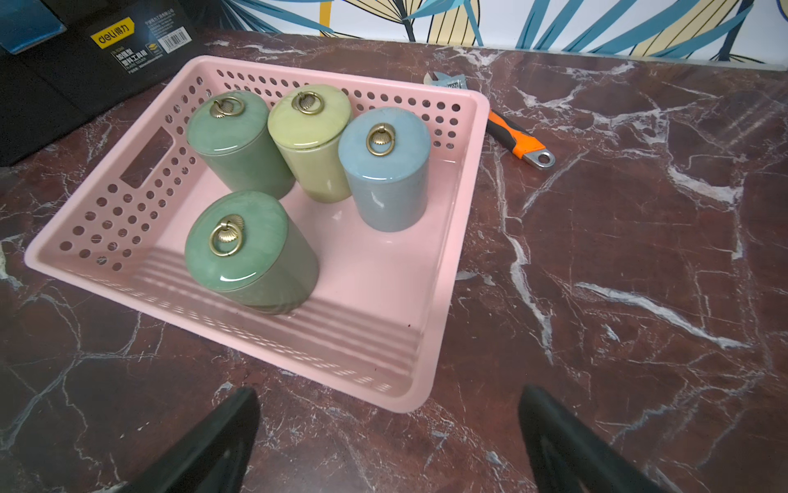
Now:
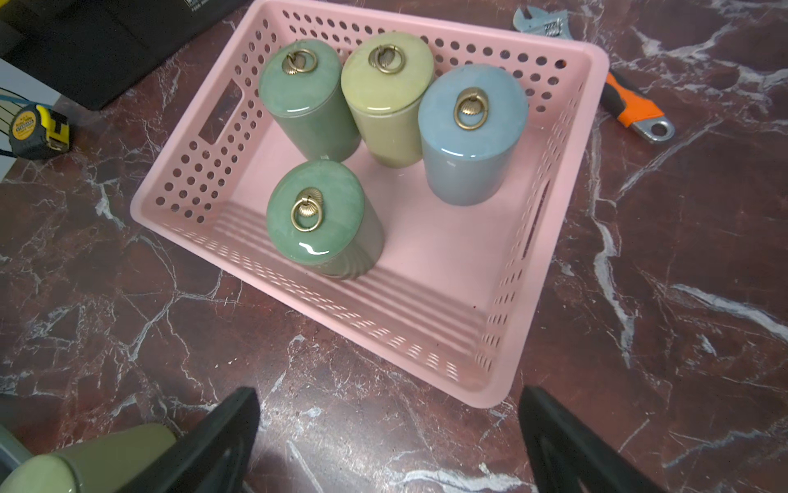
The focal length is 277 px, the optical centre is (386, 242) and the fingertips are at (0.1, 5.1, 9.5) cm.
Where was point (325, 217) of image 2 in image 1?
[245, 241]
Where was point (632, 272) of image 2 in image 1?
[542, 276]
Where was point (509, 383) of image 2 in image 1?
[430, 385]
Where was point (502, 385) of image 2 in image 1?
[424, 387]
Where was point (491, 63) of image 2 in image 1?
[401, 108]
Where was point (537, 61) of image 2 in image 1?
[438, 106]
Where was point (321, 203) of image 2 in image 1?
[242, 227]
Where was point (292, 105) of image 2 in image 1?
[219, 145]
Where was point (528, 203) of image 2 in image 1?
[446, 222]
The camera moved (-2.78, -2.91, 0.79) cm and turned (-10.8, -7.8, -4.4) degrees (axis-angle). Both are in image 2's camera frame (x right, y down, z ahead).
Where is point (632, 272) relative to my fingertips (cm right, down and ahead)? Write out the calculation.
Same point in image 1: (542, 276)
Lens distortion: small
With the camera's turn undone = (542, 276) rotated by (10.8, 7.8, 4.4) degrees = (593, 239)
Shift in x = 593 − 632 = -39 px
Pixels from centre = 593 − 386 = 207 px
Depth = (focal length × move right − pixels from centre × move ahead) / shift = (277 × (-2.78) − 207 × 0.79) / (-39) = (-770.06 − 163.53) / (-39) = -933.59 / (-39) = 23.9 cm
Right of the camera ≈ 21.2 cm
Down from the camera ≈ 2.4 cm
Offset = (right, down, depth) − fingertips = (21.2, 2.4, 23.9) − (0.1, 5.1, 9.5) = (21.1, -2.7, 14.4) cm
Is that point where the fingertips would close? no
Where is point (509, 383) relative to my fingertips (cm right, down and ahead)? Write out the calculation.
Same point in image 1: (430, 385)
Lens distortion: small
With the camera's turn undone = (430, 385) rotated by (10.8, 7.8, 4.4) degrees = (456, 331)
Shift in x = 456 − 509 = -53 px
Pixels from centre = 456 − 386 = 70 px
Depth = (focal length × move right − pixels from centre × move ahead) / shift = (277 × (-2.78) − 70 × 0.79) / (-53) = (-770.06 − 55.3) / (-53) = -825.36 / (-53) = 15.6 cm
Right of the camera ≈ 6.9 cm
Down from the camera ≈ 7.4 cm
Offset = (right, down, depth) − fingertips = (6.9, 7.4, 15.6) − (0.1, 5.1, 9.5) = (6.8, 2.3, 6.1) cm
Is that point where the fingertips would close? no
